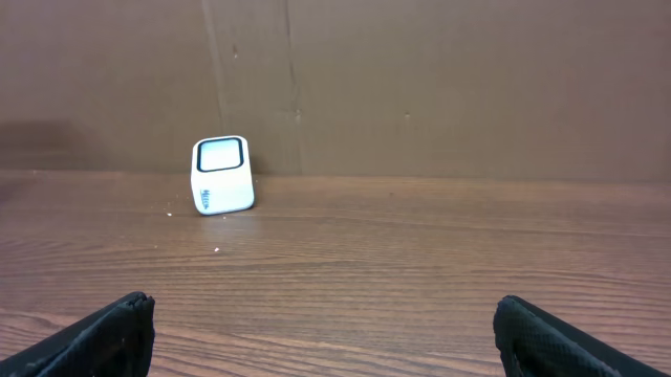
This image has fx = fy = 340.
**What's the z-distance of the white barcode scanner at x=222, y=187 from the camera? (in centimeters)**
Around 51.1 centimeters

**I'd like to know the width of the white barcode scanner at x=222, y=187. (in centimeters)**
Around 8.6 centimeters

